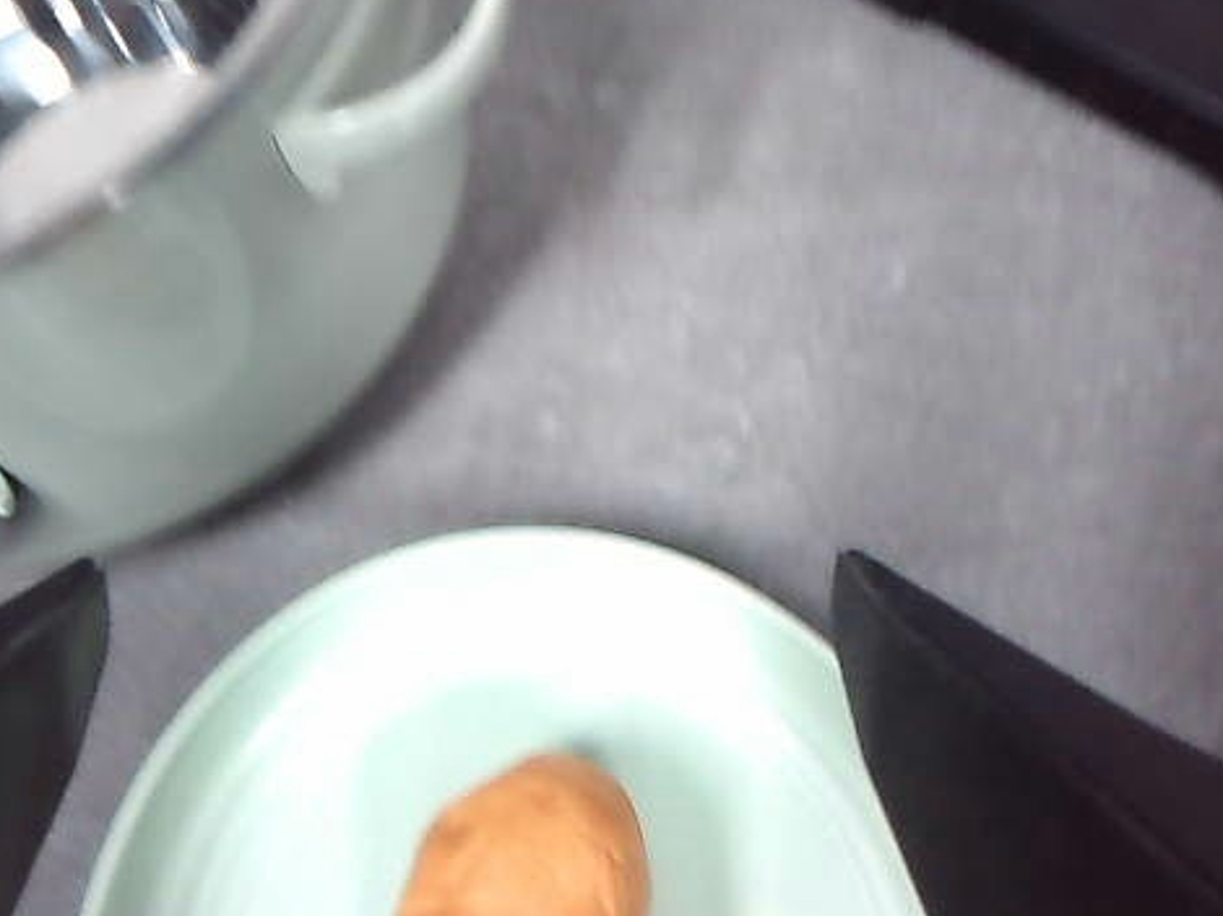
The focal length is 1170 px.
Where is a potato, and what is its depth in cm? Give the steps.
Position in the image: (524, 878)
Edge pixels: (420, 847), (644, 847)
Apparent size = 644 - 420 = 224 px
True size ≈ 4.5 cm
Distance from the camera = focal length * true size / apparent size = 1170 * 4.5 / 224 = 23.5 cm
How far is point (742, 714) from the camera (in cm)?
28.0
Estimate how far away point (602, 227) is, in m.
0.36
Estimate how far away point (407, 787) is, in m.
0.29
